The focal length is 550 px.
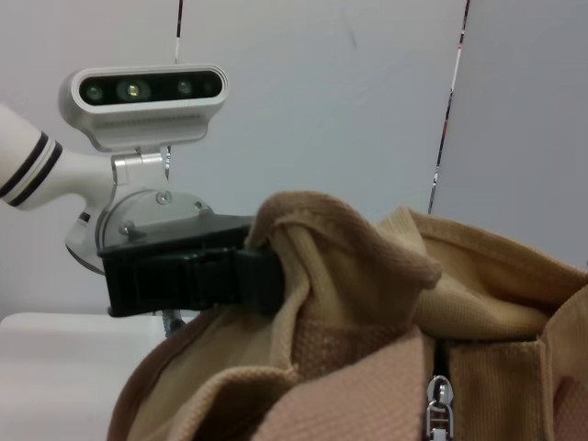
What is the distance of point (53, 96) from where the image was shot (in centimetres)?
71.7

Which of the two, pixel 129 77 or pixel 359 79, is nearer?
pixel 129 77

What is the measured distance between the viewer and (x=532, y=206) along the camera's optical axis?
0.68 m

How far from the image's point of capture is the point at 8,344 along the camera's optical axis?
0.70m

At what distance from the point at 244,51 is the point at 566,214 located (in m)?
0.45

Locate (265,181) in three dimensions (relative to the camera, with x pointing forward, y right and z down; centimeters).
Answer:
(79.2, -4.9, -5.8)

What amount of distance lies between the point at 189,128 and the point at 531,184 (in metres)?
0.49

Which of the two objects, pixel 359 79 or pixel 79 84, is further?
pixel 359 79

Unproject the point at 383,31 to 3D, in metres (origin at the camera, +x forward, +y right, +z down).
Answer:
(0.770, 0.115, -0.262)

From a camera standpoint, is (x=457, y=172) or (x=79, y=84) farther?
(x=457, y=172)

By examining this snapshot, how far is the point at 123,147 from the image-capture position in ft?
1.08

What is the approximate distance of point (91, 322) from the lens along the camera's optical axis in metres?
0.78

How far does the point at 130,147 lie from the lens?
33.0cm

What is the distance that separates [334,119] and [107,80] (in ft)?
1.68

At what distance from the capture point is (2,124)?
37.0cm

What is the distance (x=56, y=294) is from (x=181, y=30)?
0.40m

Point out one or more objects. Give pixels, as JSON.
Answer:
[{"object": "khaki food bag", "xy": [367, 368]}]

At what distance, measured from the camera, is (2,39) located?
69.0 cm
